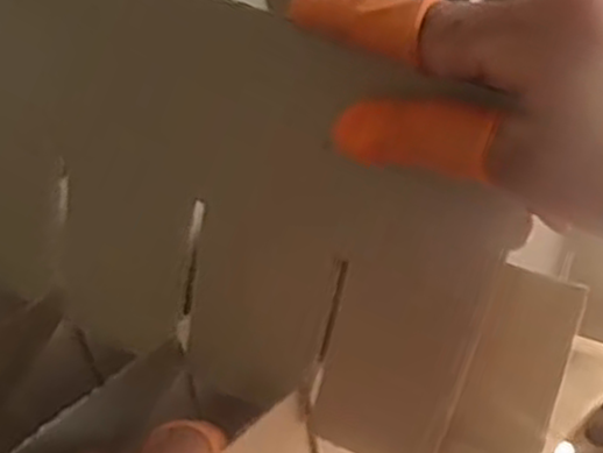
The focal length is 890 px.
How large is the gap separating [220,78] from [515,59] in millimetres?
106

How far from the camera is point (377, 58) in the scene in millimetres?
253

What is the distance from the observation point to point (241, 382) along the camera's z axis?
0.365 m

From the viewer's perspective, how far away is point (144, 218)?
0.343 meters

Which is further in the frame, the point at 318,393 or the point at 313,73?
the point at 318,393

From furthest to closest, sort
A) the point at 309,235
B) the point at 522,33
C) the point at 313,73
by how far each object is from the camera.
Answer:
the point at 309,235 > the point at 313,73 > the point at 522,33

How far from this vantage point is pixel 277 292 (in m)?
0.336

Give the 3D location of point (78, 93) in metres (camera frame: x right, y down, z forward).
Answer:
(-0.081, -0.048, 0.321)

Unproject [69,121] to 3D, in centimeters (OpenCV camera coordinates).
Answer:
(-8.6, -3.9, 33.0)

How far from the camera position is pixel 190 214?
331mm

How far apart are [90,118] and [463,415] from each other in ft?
0.846

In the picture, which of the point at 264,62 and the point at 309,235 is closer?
the point at 264,62

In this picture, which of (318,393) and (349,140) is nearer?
(349,140)

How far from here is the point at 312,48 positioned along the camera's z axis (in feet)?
0.877

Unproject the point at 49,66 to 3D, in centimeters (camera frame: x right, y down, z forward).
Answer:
(-9.1, -5.8, 31.9)

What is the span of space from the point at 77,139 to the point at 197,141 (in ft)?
0.172

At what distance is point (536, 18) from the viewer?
21.9 cm

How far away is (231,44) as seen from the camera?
281 millimetres

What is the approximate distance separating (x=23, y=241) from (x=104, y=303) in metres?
0.043

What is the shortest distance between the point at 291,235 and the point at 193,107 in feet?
0.188

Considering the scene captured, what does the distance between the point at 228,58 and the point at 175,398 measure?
0.565 ft

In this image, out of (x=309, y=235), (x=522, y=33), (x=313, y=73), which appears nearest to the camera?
(x=522, y=33)

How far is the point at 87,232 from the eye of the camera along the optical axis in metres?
0.358
